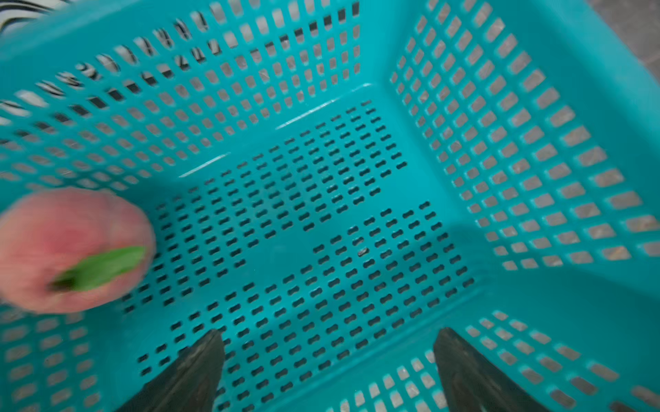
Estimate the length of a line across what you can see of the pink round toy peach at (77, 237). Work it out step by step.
Real span ~ 7.4 cm
Endpoints: (77, 188), (77, 312)
Apparent span = 312 - 188 = 124 px
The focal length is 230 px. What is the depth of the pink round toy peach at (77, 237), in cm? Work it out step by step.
Distance = focal length * real span / apparent span = 230 * 7.4 / 124 = 13.7 cm
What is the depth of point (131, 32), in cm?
11.7
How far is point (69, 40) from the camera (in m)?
0.11
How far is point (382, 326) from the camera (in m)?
0.17
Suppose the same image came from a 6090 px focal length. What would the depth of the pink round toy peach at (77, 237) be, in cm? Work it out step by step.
Distance = focal length * real span / apparent span = 6090 * 7.4 / 124 = 363.4 cm
